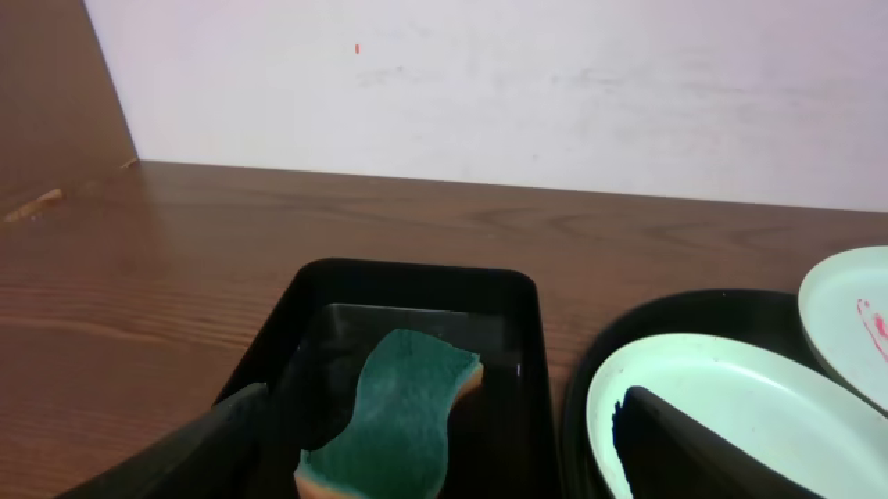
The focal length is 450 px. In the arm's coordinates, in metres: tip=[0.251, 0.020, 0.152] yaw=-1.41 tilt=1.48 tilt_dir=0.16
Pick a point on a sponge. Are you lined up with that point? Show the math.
Sponge: pixel (403, 408)
Going straight down, the gripper lands: below the image
Offset right in the image ≈ -0.021 m
Offset up in the image ≈ 0.110 m
Image right, in the arm's axes = (cos(yaw), sin(yaw)) = (cos(-1.41), sin(-1.41)) = (0.160, -0.987)
Image up, in the arm's axes = (-sin(yaw), cos(yaw)) = (0.987, 0.160)
Move = offset right × image right + offset up × image up = -0.021 × (0.160, -0.987) + 0.110 × (0.987, 0.160) = (0.105, 0.038) m
New position = tip + move = (0.251, 0.020) + (0.105, 0.038) = (0.356, 0.058) m
Distance to move = √(0.105² + 0.038²) = 0.112 m
Lined up (within 0.02 m)? 0.112 ≥ 0.02, so no
